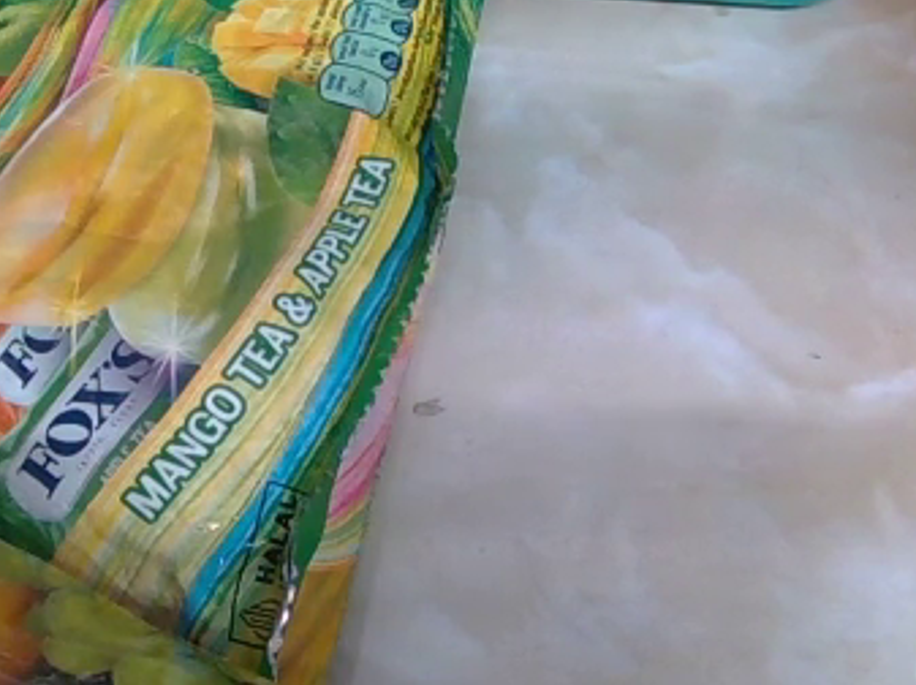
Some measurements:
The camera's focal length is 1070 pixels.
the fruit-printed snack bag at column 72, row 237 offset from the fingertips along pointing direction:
8 centimetres.
